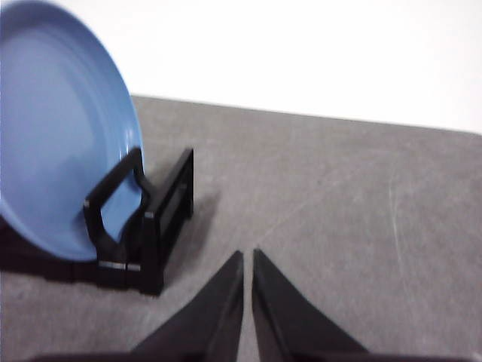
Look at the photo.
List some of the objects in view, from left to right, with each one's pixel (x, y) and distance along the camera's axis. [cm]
1. blue plate: [68, 115]; 29.8 cm
2. black dish rack: [138, 262]; 27.4 cm

